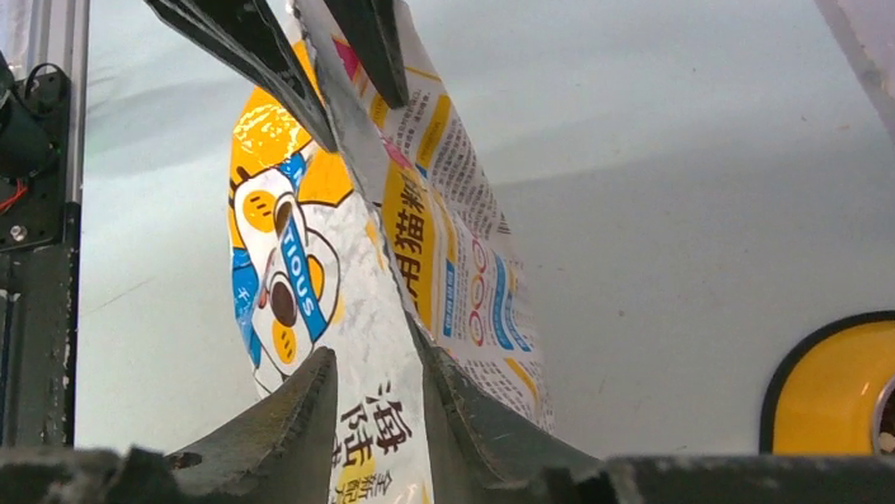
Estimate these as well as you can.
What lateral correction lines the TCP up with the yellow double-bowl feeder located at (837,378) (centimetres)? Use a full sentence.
The left-right offset of the yellow double-bowl feeder located at (837,378) with respect to the end effector is 30.9 cm right.
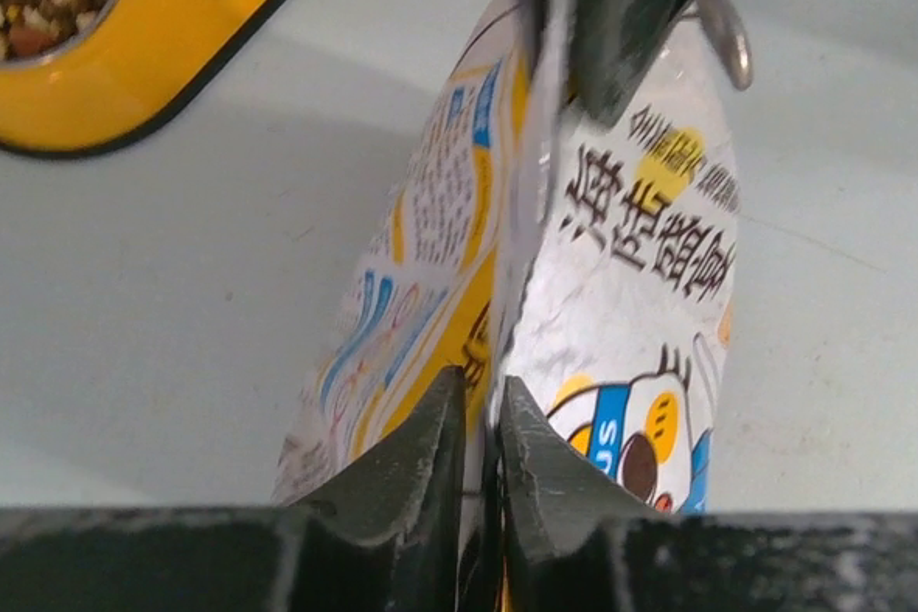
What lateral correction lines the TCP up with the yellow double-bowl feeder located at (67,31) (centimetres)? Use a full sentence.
The left-right offset of the yellow double-bowl feeder located at (67,31) with respect to the end effector is 23.9 cm left.
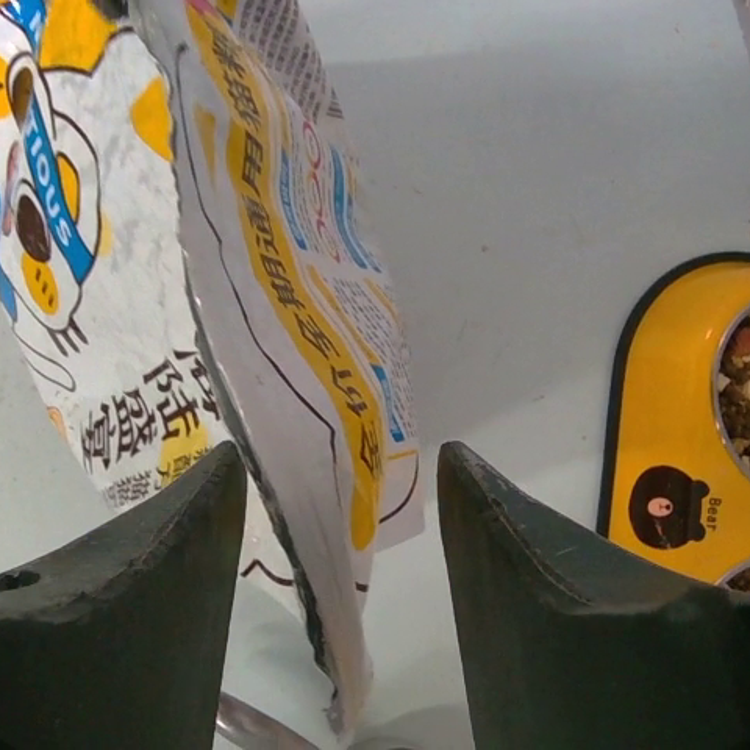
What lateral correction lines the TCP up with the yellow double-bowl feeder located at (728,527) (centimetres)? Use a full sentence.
The left-right offset of the yellow double-bowl feeder located at (728,527) with respect to the end effector is 23.8 cm right.
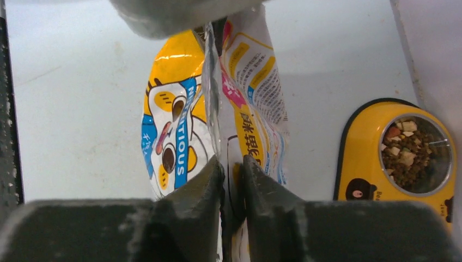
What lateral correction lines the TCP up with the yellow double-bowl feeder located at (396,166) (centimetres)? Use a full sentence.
The left-right offset of the yellow double-bowl feeder located at (396,166) with respect to the end effector is 27.7 cm right.
